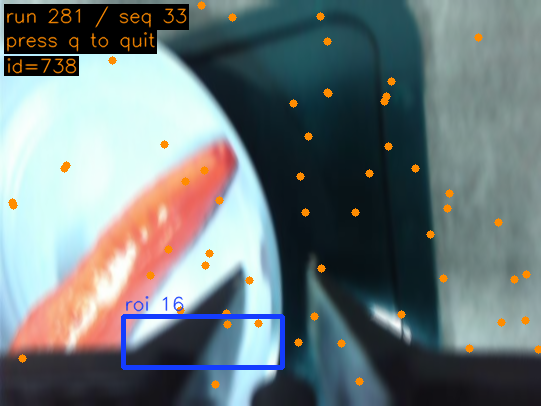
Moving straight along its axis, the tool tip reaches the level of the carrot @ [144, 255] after 2.3 centimeters.
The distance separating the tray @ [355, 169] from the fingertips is 4.9 centimeters.
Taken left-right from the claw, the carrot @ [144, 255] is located 5.1 centimeters to the left.
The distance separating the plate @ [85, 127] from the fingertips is 12.4 centimeters.
